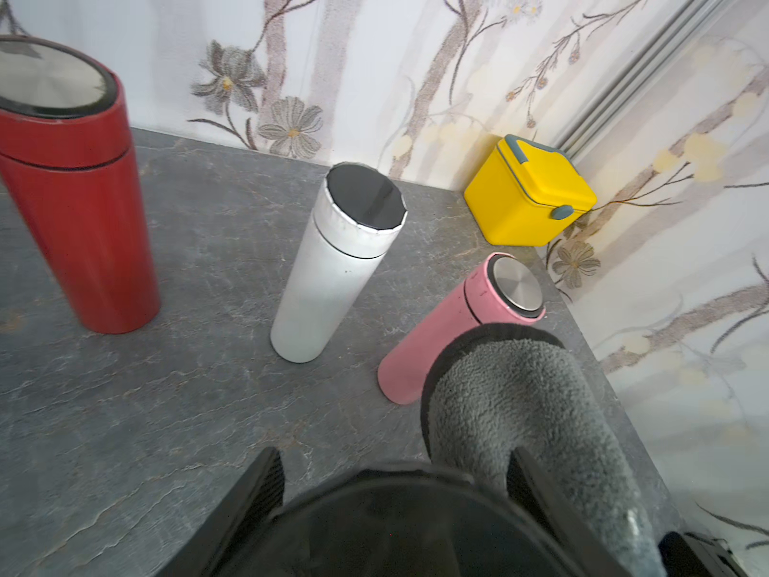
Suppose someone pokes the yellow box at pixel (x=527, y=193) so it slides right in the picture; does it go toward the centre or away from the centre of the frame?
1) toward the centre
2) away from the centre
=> 2
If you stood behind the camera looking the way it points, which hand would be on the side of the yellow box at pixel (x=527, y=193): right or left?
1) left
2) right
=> 2
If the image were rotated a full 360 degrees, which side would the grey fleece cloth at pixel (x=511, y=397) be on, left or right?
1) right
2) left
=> 1
